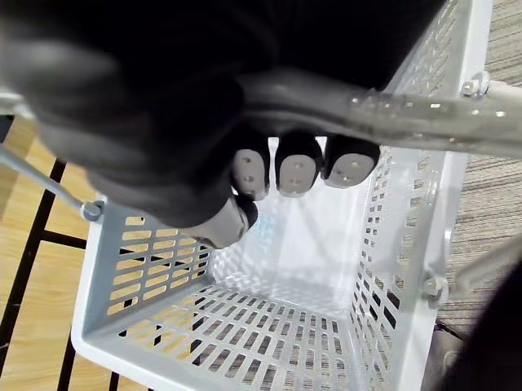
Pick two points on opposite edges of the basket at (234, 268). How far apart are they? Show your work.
Physical size ≈ 26.3 cm
Endpoints: (83, 268), (444, 269)
Size in the image = √((444 − 83)² + (269 − 268)²) = 361 px
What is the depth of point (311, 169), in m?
0.091
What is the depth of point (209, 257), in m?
0.365
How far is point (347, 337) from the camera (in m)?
0.272
